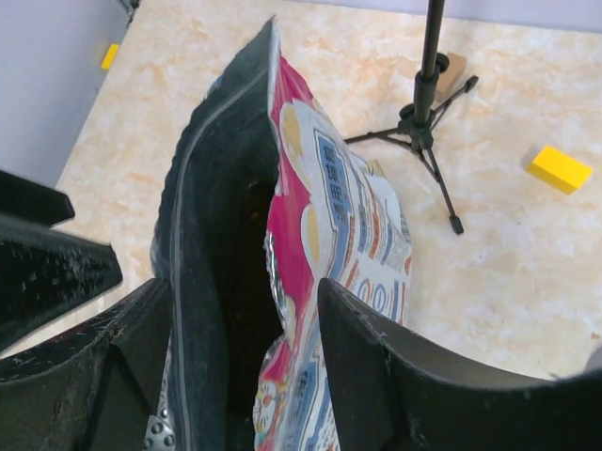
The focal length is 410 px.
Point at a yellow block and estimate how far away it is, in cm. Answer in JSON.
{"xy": [559, 169], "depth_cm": 42.1}
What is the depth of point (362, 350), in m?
0.091
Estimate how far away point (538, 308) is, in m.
0.419
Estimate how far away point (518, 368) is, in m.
0.412
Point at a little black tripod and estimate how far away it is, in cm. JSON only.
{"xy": [427, 88], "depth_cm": 35.7}
